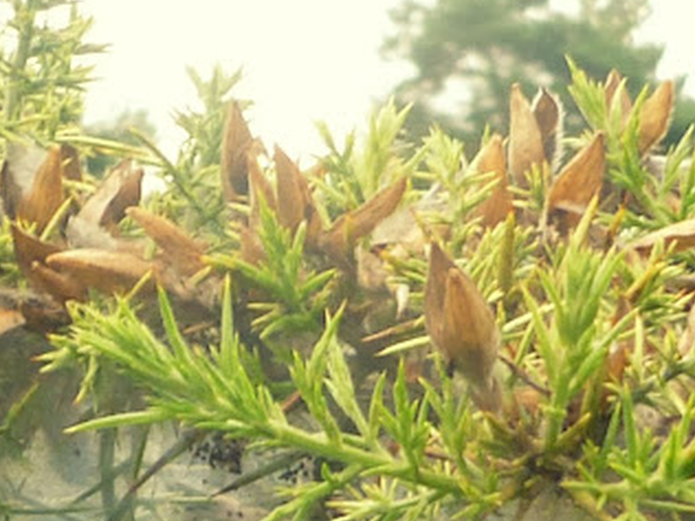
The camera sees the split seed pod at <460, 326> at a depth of 16.7 centimetres.
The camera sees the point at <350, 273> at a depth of 18.9 centimetres.
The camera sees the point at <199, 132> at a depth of 21.4 centimetres.
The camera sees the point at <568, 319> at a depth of 16.7 centimetres.
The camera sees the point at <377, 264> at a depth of 18.9 centimetres.
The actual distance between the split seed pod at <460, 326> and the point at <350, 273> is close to 2.5 centimetres.
